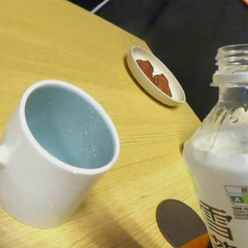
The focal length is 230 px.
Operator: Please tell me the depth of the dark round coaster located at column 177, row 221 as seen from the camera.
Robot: approx. 28.0cm
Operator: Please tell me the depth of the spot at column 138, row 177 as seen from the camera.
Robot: approx. 31.7cm
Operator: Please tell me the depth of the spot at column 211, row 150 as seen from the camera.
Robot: approx. 7.9cm
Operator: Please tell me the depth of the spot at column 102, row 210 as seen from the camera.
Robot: approx. 24.6cm
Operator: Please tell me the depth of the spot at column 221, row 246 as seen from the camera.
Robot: approx. 9.1cm
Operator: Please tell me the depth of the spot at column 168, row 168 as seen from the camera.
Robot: approx. 35.7cm
